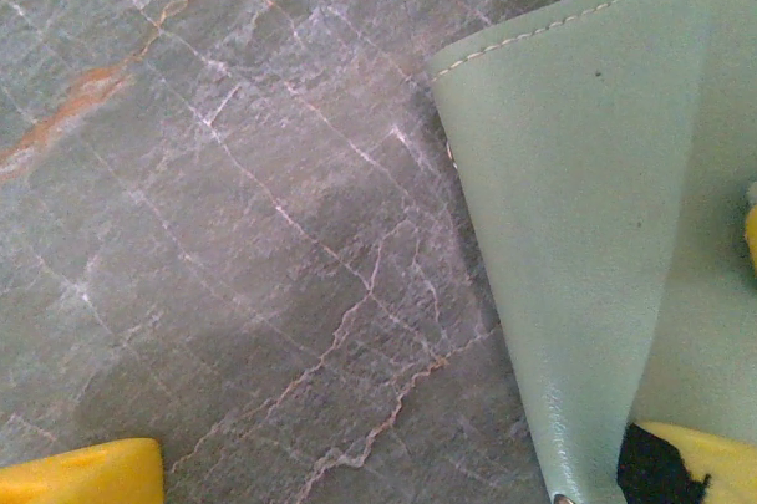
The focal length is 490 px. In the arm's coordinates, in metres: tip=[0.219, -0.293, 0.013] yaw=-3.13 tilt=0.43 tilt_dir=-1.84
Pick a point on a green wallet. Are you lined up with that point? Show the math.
Green wallet: at (613, 118)
Going straight down, the gripper lands at: (388, 438)
Error right in the image ≈ 0.038 m
Error up in the image ≈ 0.059 m
Image right, in the arm's axes = (cos(yaw), sin(yaw)) = (cos(-3.13), sin(-3.13)) = (-1.000, -0.012)
Image up, in the arm's axes = (-sin(yaw), cos(yaw)) = (0.012, -1.000)
Move = error right × image right + error up × image up = 0.038 × (-1.000, -0.012) + 0.059 × (0.012, -1.000) = (-0.037, -0.059) m
Goal = tip + move = (0.219, -0.293) + (-0.037, -0.059) = (0.182, -0.352) m
Distance to move = √((-0.037)² + (-0.059)²) = 0.070 m
Lined up (within 0.02 m)? 0.070 ≥ 0.02, so no
